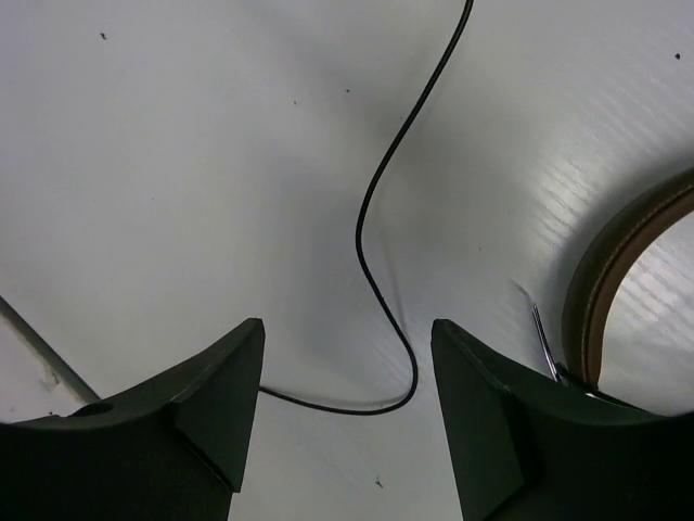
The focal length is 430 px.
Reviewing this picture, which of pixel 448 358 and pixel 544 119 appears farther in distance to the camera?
pixel 544 119

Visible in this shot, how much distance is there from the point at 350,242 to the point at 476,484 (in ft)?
0.450

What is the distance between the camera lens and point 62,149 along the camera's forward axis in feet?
0.857

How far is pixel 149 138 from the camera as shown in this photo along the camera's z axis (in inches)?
9.47

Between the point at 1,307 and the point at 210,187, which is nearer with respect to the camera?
the point at 210,187

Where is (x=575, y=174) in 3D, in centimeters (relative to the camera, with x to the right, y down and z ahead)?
(9.4, -3.9, 18.0)

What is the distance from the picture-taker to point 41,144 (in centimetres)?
26.6

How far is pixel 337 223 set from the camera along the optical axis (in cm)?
21.7

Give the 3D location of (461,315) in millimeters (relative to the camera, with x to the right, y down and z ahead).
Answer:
(52, 24, 207)

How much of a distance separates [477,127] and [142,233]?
0.652 ft

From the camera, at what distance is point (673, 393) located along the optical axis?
0.185 metres

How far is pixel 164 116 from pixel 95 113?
0.161ft

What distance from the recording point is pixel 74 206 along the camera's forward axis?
26.8 cm

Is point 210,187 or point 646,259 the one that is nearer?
point 646,259

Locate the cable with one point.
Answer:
[359,238]

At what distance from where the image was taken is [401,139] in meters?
0.199

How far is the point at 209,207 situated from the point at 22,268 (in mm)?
164

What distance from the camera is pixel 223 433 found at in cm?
10.2
